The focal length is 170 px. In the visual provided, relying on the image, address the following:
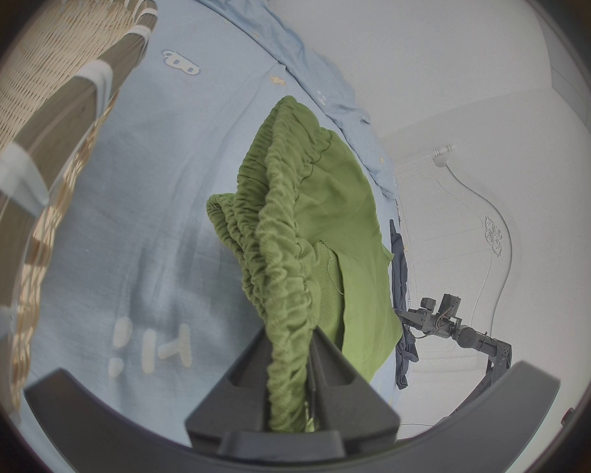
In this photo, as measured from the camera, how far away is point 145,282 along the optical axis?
0.226 ft

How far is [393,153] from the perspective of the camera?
1.274 metres

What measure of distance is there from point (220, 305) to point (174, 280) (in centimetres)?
3.4

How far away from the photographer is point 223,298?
4.07 inches

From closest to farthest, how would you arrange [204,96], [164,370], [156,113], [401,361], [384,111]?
1. [164,370]
2. [156,113]
3. [204,96]
4. [401,361]
5. [384,111]

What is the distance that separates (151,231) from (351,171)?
0.452 ft

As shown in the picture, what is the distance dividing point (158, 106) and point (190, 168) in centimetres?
6.4

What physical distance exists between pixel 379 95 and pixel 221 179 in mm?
1646

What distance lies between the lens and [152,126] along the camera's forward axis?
8.2 centimetres

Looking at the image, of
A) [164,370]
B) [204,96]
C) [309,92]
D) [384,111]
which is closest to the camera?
[164,370]

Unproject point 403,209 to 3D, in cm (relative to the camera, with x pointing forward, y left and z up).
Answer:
(102.0, -73.5, 18.4)

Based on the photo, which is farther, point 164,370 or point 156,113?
point 156,113

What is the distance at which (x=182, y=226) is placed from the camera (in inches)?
3.66

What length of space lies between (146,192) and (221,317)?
0.306 feet

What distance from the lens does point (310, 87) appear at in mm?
328

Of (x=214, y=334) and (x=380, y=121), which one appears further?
(x=380, y=121)

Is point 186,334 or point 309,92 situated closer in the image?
point 186,334

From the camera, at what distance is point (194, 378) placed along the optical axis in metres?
0.072

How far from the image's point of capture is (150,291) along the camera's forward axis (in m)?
0.070

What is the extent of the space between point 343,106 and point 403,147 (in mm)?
1206

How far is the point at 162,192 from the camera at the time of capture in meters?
0.086

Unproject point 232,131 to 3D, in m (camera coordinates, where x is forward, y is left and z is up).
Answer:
(0.140, 0.060, 0.103)

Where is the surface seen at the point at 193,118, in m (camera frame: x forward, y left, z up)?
(0.108, 0.086, 0.100)
